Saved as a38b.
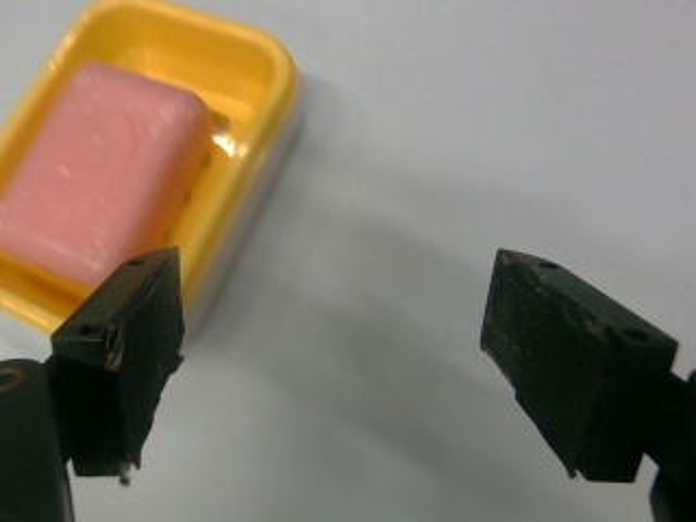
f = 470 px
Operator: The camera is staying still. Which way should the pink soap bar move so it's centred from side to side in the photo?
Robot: Right
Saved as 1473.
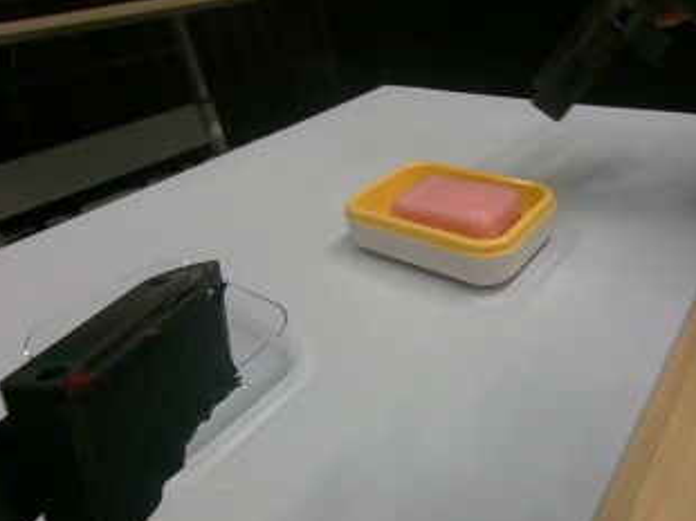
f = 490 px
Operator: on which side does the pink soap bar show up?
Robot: Right
